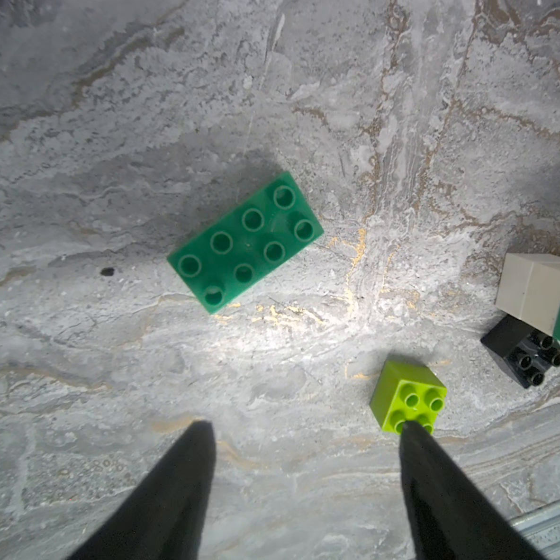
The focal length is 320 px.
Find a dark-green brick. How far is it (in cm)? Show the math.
Position in the image: (245, 243)
Edge pixels: (188, 287), (306, 201)
Size in pixels = sqrt((306 - 188)^2 + (287 - 201)^2) = 146 px
Physical size ≈ 6.2 cm
Depth = focal length * physical size / size in pixels = 320 * 6.2 / 146 = 13.6 cm
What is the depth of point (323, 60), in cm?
14.5
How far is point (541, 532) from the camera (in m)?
0.26
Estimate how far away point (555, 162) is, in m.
0.18
